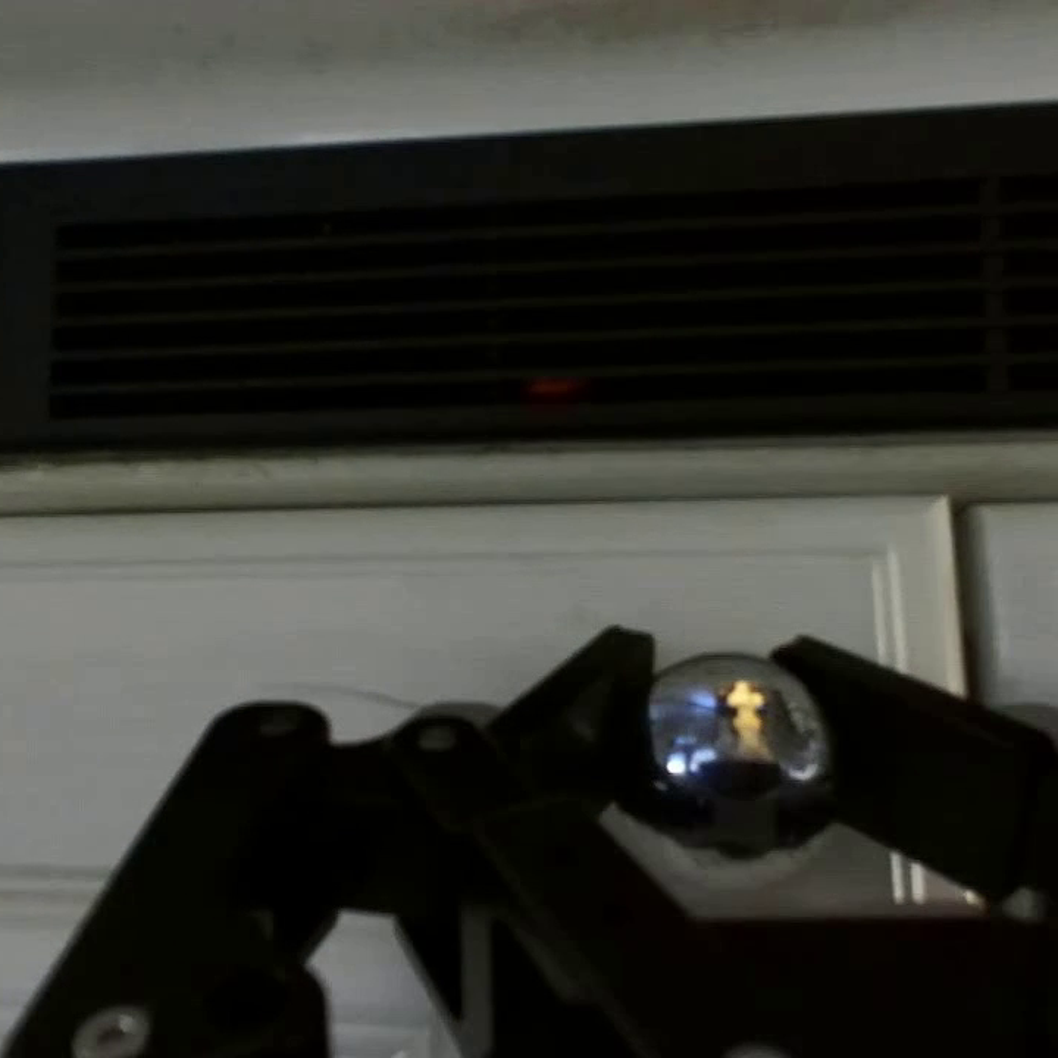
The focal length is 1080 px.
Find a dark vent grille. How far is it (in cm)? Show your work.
Pixel: (1008, 288)
Opposite edges: (738, 194), (747, 401)
Apparent span = sqrt((747 - 738)^2 + (401 - 194)^2) = 207 px
True span ≈ 3.3 cm
Depth = focal length * true span / apparent span = 1080 * 3.3 / 207 = 17.2 cm
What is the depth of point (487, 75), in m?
0.177
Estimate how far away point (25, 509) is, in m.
0.192
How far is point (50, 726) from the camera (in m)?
0.178
